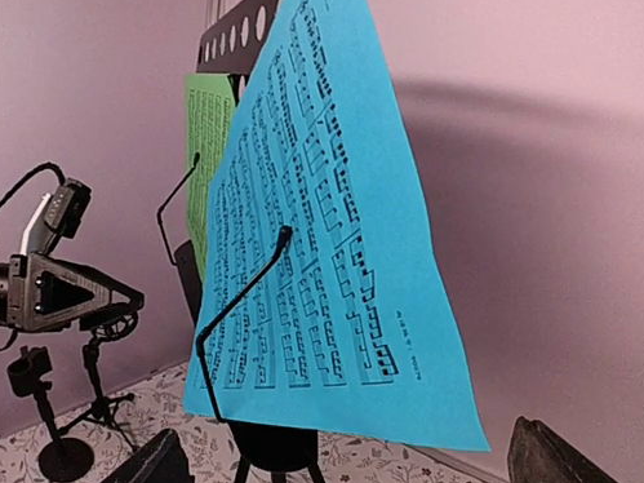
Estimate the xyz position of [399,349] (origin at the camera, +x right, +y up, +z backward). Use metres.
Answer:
(0.023, -0.032, -0.127)

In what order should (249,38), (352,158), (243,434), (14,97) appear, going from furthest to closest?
1. (14,97)
2. (249,38)
3. (243,434)
4. (352,158)

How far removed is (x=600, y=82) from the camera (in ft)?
1.488

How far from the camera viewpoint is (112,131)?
81.7 cm

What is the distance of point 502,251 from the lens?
60.5cm

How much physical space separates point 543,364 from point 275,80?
1.920 ft

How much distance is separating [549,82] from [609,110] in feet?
0.298

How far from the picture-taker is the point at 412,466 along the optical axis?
2.340 ft

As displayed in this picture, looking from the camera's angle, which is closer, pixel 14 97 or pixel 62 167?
pixel 14 97

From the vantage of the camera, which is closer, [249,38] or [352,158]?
[352,158]

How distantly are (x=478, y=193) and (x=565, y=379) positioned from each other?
314mm

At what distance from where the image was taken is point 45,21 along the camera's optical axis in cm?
64.0

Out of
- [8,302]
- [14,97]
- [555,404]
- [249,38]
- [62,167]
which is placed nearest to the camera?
[249,38]

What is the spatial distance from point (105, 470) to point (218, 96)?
681mm

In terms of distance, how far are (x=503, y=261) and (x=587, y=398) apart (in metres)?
0.253

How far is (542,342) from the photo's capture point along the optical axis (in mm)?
585

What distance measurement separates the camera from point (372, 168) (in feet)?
0.434

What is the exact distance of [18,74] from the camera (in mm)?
635

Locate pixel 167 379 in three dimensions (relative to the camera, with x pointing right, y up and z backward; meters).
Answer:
(-0.359, -0.317, -0.941)

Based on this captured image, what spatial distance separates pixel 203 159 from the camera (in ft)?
1.518

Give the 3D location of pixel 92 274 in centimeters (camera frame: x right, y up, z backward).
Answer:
(-20.2, -3.0, -35.0)

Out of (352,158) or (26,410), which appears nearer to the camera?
(352,158)

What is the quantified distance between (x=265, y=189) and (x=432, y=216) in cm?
47.6
